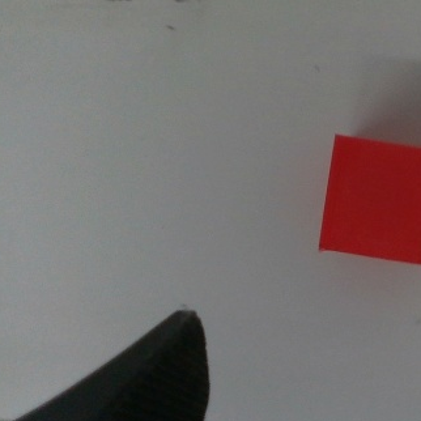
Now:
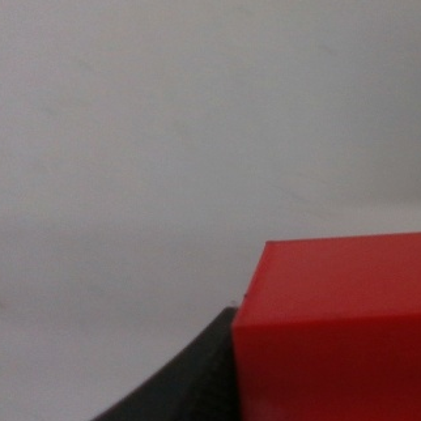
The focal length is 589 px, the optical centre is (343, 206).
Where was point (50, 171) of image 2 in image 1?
out of view
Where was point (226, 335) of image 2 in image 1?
on the gripper
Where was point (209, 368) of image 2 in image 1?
on the gripper
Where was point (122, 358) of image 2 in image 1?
out of view
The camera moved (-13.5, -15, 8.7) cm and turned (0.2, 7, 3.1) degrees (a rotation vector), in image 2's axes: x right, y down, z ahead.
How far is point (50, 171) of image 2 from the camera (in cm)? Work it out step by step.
Same point in image 1: out of view, so can't triangulate
Depth: about 19.8 cm
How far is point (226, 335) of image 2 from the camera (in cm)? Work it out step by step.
Same point in image 1: it moves with the camera, so can't triangulate
Depth: about 10.4 cm
